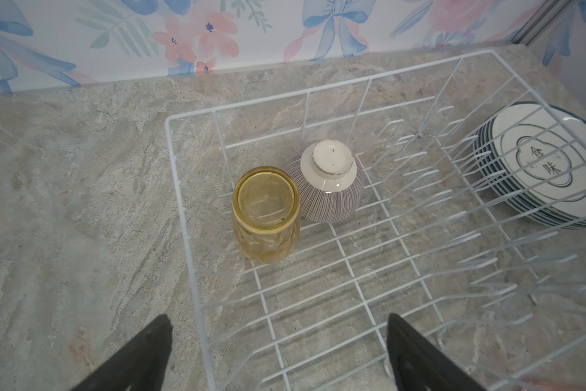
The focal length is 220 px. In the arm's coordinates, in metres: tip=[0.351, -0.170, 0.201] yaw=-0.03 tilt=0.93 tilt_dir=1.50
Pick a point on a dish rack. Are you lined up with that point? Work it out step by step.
Dish rack: pixel (436, 255)
Spot straight below the gripper: (269, 321)
Error right in the image ≈ 0.233 m
Error up in the image ≈ 0.074 m
Image right, in the arm's axes = (cos(yaw), sin(yaw)) = (cos(-0.03), sin(-0.03)) = (1.000, -0.030)
Image up, in the arm's axes = (-sin(yaw), cos(yaw)) = (0.030, 1.000)
Move = error right × image right + error up × image up = 0.233 × (1.000, -0.030) + 0.074 × (0.030, 1.000) = (0.235, 0.067) m
Target = tip + move = (0.351, -0.170) + (0.235, 0.067) = (0.586, -0.103) m
Distance to move = √(0.235² + 0.067²) = 0.244 m
Lined up (within 0.02 m)? 0.244 ≥ 0.02, so no
